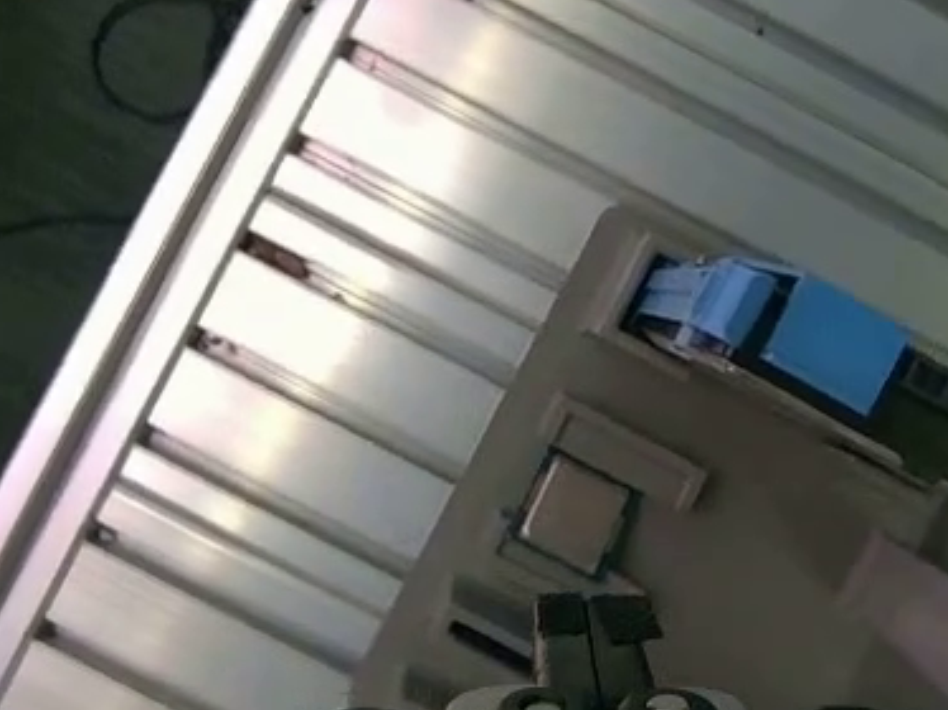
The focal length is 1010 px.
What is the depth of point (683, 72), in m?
0.377
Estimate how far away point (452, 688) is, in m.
0.357
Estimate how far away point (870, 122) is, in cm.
37.8
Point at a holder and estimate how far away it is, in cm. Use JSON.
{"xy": [733, 498], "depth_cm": 36.3}
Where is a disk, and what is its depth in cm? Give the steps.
Pixel: (835, 346)
Edge pixels: (782, 315), (888, 375)
Size in pixels = √((888 - 782)² + (375 - 315)²) = 122 px
Physical size ≈ 2.6 cm
Distance = focal length · physical size / size in pixels = 1010 · 2.6 / 122 = 21.5 cm
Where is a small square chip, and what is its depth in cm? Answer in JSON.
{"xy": [579, 508], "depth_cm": 35.4}
